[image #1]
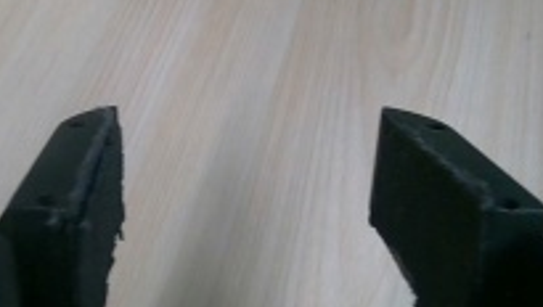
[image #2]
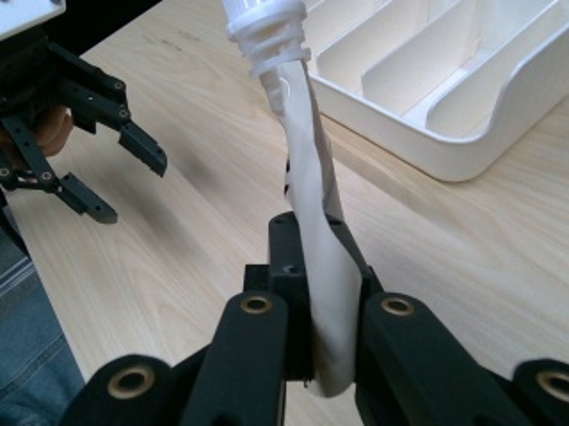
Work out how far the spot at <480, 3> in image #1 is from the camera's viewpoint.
22.0 cm
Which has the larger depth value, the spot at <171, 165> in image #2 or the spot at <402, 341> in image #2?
the spot at <171, 165> in image #2
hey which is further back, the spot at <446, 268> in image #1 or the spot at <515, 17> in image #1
the spot at <515, 17> in image #1
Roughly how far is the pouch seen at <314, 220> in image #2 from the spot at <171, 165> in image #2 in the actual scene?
30.1 cm
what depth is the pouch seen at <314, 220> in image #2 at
8.1 cm
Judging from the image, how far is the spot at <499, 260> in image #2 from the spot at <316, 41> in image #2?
23.5 cm
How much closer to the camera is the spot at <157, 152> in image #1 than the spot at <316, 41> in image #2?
18.2 cm
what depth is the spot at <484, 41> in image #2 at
32.0 cm
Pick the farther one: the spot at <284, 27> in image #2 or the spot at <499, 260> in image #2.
the spot at <499, 260> in image #2
